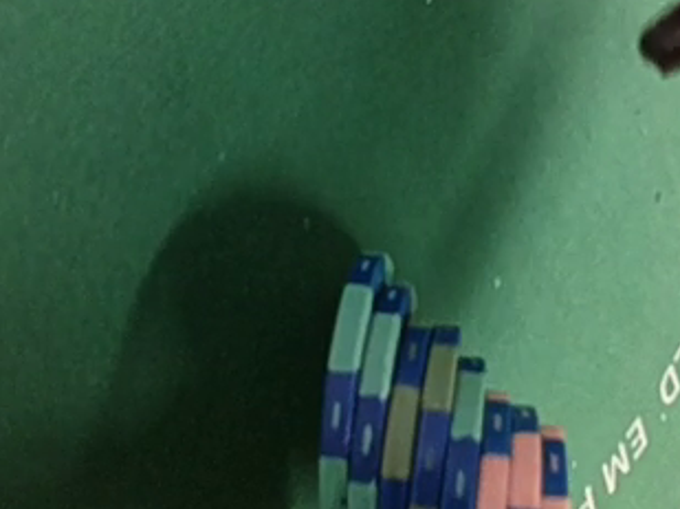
The point at (190, 206) sits 9.2 cm from the camera.
In the depth comparison of the point at (58, 294) and the point at (397, 51), the closer one is the point at (58, 294).
From the viewpoint of this photo, the point at (183, 228) is 9.2 cm away.
The point at (397, 51) and the point at (434, 426) sit about 5.7 cm from each other.
The point at (397, 80) lies at roughly 10.9 cm from the camera.
